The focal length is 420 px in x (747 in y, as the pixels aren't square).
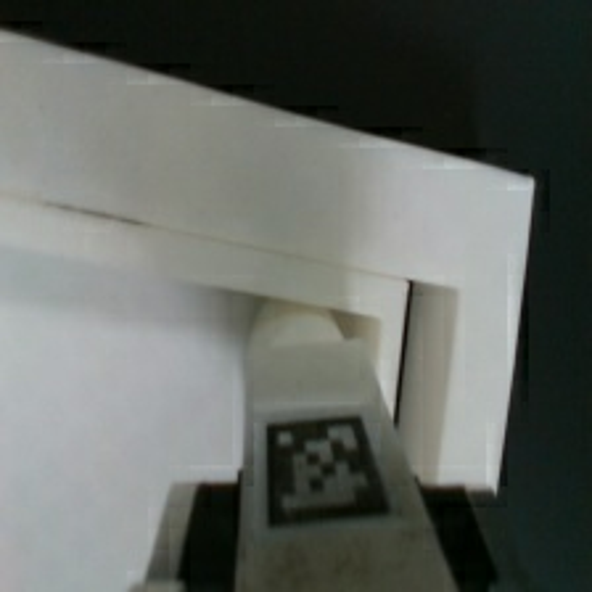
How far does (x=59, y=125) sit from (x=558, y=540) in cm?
19.0

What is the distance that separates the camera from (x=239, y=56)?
0.127 m

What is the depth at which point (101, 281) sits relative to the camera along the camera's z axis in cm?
12.5

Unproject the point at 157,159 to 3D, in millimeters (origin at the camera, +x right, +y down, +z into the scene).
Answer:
(-34, -18, 100)

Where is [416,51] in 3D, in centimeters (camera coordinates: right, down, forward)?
(3.7, -4.3, 13.5)

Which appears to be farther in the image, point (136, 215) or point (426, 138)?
point (426, 138)

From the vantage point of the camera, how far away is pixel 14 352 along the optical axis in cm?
12.4

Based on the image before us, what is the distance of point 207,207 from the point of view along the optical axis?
104mm

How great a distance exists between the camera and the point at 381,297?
11.4cm

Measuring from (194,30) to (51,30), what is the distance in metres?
0.039

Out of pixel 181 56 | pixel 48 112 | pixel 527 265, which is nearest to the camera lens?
pixel 48 112

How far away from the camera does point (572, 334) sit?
156mm

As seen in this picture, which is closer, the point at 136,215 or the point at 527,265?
the point at 136,215

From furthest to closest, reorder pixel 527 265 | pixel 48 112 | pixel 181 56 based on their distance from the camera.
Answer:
pixel 527 265 → pixel 181 56 → pixel 48 112

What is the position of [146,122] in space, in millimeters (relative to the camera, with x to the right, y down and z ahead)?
(-36, -22, 99)

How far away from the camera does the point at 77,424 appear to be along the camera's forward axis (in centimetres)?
13.0

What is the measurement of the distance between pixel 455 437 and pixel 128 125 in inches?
3.98

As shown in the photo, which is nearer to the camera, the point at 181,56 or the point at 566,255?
the point at 181,56

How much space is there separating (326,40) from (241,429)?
7.5 centimetres

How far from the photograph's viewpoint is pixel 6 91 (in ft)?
0.306

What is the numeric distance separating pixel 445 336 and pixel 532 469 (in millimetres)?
68

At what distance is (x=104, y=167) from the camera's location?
9.9 cm
